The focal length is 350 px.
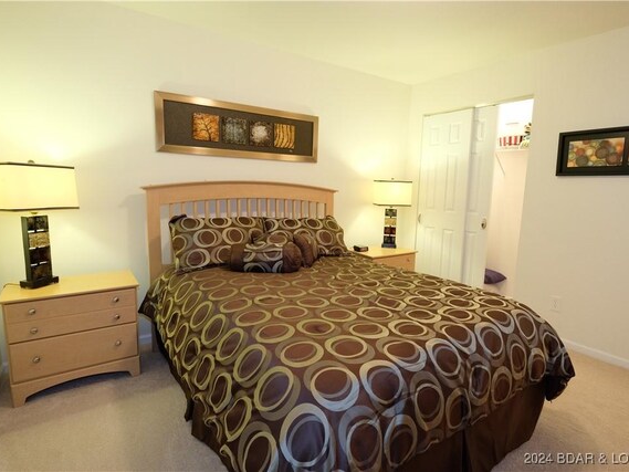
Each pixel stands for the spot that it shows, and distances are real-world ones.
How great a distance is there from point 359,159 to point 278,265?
1.91 m

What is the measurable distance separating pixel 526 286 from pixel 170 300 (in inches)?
114

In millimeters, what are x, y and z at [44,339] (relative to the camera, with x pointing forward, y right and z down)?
(2017, -1500, 579)

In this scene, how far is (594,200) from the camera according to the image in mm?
2608

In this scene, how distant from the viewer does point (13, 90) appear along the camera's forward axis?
7.30 feet

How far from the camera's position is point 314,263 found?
257 centimetres

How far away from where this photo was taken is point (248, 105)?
118 inches

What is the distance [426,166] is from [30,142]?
3.48 meters

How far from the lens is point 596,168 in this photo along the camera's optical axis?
8.43 ft

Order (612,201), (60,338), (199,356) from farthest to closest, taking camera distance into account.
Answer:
(612,201)
(60,338)
(199,356)

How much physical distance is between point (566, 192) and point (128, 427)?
11.1ft

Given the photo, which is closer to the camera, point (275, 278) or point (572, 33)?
point (275, 278)

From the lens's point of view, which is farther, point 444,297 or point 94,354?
point 94,354

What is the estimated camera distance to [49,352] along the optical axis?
2.04 metres

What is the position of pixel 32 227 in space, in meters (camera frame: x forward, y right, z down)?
(2.08, -1.62, -0.05)

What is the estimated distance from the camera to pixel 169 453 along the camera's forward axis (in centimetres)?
164

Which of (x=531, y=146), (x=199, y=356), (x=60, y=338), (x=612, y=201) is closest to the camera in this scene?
(x=199, y=356)

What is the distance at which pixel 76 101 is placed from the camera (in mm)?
2386

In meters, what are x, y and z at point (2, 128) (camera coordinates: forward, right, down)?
(2.22, -1.90, -0.65)

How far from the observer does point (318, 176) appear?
3.50 meters

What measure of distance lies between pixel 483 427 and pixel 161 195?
8.02 ft

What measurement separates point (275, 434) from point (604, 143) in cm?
301
